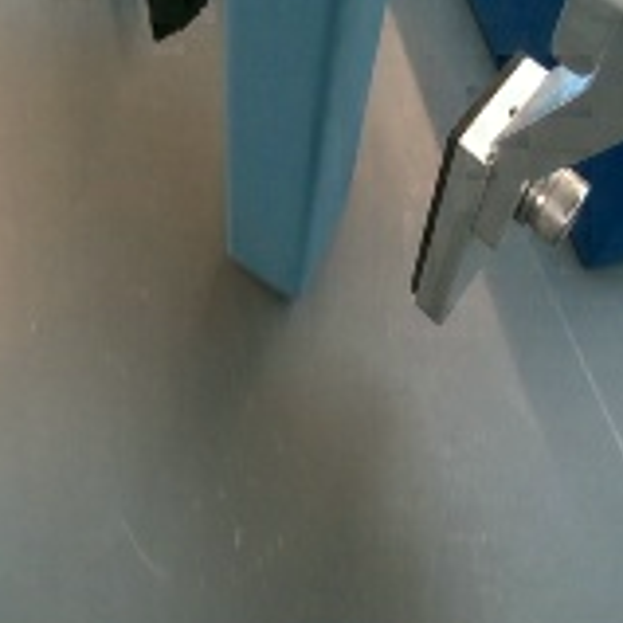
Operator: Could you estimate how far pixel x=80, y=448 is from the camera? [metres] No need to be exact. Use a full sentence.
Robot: The depth of pixel x=80, y=448 is 0.16 metres.
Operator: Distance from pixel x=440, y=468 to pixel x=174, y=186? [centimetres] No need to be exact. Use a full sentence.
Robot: As the crow flies, pixel x=174, y=186 to pixel x=440, y=468 is 10 centimetres.
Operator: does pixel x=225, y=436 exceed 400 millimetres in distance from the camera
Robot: no
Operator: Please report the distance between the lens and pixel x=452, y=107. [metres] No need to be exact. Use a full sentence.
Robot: The distance from the camera to pixel x=452, y=107 is 0.22 metres.
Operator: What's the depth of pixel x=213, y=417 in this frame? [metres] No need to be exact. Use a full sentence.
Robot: Seen from the camera, pixel x=213, y=417 lies at a depth of 0.17 metres.
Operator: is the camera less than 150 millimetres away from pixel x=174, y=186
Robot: no
